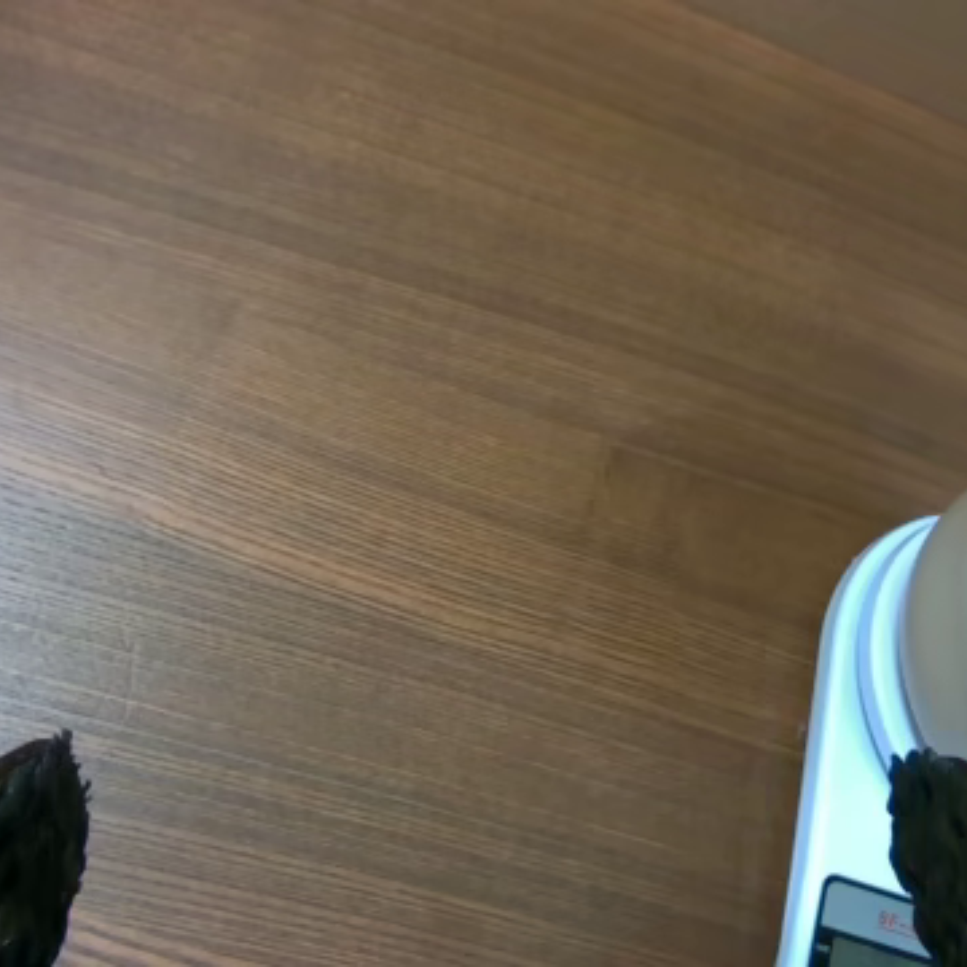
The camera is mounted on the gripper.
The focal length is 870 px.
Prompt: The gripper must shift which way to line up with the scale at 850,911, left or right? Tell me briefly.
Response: To grasp the scale at 850,911, the jaws have to slide right.

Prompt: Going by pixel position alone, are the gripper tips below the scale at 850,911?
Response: No.

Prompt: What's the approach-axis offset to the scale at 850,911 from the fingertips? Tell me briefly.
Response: Looking down the gripper's axis, the fingertips are behind the scale at 850,911 by 131 mm.

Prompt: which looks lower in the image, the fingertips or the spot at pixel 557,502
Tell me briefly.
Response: In the image, the fingertips appear lower than the spot at pixel 557,502.

